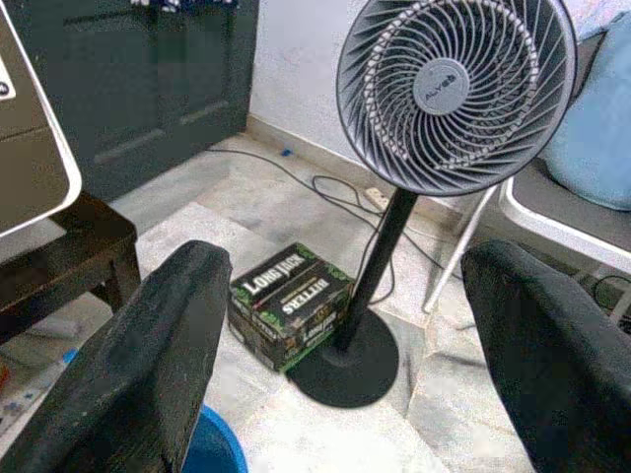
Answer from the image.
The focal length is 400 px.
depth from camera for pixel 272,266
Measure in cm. Around 87.6 cm
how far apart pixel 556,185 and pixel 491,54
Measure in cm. Around 61.6 cm
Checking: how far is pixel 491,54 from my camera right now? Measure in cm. Around 41.1 cm
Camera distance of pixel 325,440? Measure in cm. Around 77.3 cm
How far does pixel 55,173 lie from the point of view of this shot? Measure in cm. Around 39.3 cm
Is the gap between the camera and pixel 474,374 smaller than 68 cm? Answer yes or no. No
